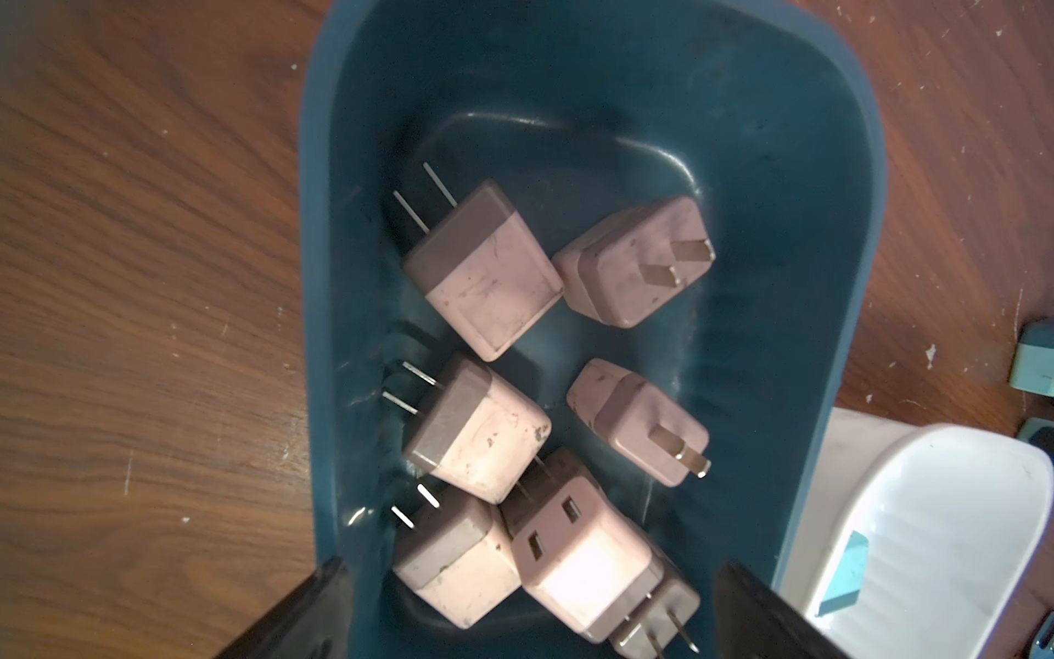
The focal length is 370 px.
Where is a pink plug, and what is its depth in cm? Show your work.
Location: (623, 408)
Edge pixels: (580, 374), (706, 473)
Apparent span = √((706 − 580)² + (473 − 374)²) = 160 px
True span ≈ 5.9 cm
Depth = focal length × true span / apparent span = 370 × 5.9 / 160 = 13.6 cm
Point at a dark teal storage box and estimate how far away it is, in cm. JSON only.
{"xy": [612, 104], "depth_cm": 13.4}
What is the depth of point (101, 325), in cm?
12.0
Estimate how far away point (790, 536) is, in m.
0.139
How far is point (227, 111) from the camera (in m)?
0.117
